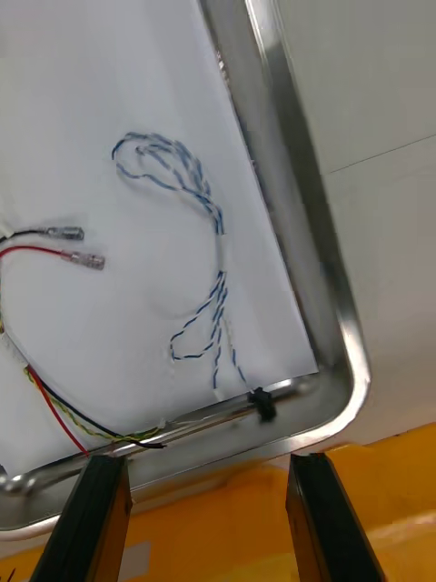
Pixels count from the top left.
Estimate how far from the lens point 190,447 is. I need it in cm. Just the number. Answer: 21.6
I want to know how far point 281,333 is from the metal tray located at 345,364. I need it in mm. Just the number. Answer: 40
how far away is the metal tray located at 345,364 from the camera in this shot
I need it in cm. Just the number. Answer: 19.3
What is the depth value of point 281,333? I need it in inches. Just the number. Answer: 8.4
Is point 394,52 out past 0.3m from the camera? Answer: No.
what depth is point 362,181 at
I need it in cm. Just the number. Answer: 19.3
